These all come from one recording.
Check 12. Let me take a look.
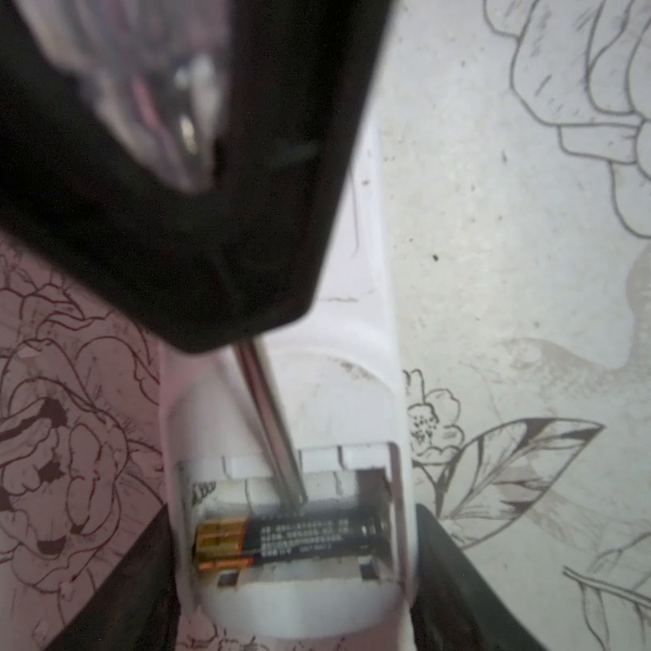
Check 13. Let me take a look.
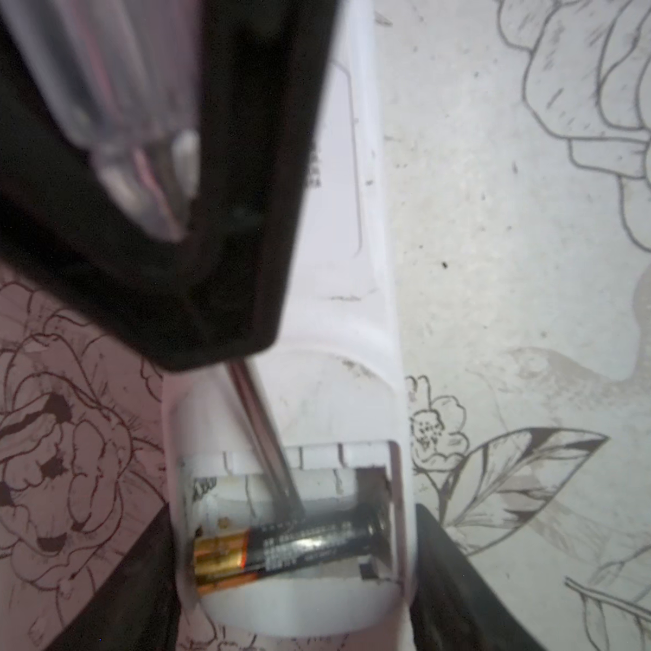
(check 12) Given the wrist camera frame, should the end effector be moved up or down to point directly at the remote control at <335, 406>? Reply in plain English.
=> In the gripper's camera frame, the direction toward the remote control at <335, 406> is up.
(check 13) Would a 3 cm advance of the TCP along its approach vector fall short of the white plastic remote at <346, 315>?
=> no
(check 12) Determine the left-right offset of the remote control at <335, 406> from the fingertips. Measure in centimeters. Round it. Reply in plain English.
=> The side offset from the fingertips to the remote control at <335, 406> works out to 1 cm right.
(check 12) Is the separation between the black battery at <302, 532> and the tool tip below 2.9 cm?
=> yes
